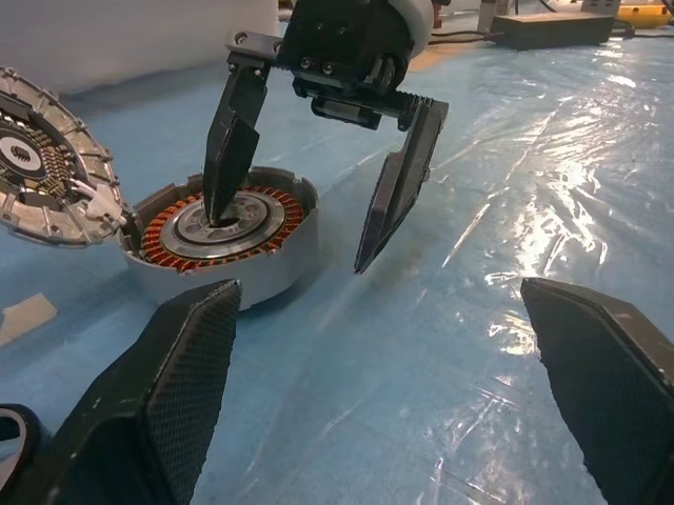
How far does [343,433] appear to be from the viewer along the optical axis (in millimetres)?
143

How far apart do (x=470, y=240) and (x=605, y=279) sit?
7.0cm

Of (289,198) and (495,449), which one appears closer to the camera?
(495,449)

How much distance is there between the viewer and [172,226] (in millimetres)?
198

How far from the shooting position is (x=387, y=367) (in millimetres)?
167

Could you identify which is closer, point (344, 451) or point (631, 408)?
point (631, 408)

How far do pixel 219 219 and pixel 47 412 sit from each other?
0.339 feet

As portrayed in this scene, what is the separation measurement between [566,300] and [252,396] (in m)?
0.12

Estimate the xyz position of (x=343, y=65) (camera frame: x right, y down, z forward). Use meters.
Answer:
(0.003, -0.078, 0.167)

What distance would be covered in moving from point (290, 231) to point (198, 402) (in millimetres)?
124

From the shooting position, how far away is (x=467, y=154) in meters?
0.35

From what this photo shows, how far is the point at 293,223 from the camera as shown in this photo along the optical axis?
200 millimetres

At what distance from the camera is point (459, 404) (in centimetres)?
15.1

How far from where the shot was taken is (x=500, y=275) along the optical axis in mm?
213

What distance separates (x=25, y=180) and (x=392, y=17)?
0.16 meters

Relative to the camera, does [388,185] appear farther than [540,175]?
No

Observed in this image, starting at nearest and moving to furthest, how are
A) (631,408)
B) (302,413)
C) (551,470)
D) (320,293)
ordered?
(631,408) < (551,470) < (302,413) < (320,293)

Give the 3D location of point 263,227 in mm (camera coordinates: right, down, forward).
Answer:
(-35, -14, 197)

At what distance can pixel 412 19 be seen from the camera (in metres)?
0.17

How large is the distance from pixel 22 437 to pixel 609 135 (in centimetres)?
45.4

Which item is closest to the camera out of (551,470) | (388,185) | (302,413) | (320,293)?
(551,470)

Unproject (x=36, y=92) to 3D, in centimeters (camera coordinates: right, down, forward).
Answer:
(-12.6, -6.9, 17.1)

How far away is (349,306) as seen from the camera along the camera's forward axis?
19.8 cm
